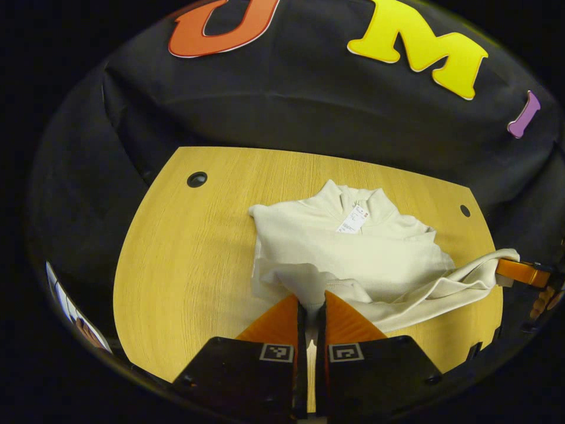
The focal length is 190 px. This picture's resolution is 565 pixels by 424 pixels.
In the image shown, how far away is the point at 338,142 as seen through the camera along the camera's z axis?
1.303ft

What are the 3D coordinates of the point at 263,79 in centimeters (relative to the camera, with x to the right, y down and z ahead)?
(-5.5, -31.1, 30.1)

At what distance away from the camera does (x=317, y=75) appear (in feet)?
0.852

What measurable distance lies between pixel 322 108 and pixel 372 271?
1.188ft

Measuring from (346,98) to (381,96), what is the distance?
69mm

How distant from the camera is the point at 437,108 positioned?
22.6 cm

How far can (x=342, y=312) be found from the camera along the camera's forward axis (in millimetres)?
85

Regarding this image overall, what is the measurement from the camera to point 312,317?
0.304 ft

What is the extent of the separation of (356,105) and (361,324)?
39.2 cm

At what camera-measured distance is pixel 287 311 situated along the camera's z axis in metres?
0.091

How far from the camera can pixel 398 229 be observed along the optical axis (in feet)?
0.946

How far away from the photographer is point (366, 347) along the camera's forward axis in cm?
4.7

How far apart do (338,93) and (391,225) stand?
12.04 inches

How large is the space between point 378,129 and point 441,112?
15.9 centimetres

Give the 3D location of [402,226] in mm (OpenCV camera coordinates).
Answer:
(214, 29, 289)

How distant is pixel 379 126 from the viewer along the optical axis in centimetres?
32.5

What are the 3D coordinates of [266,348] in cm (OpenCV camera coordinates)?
(-0.9, 5.7, 5.3)
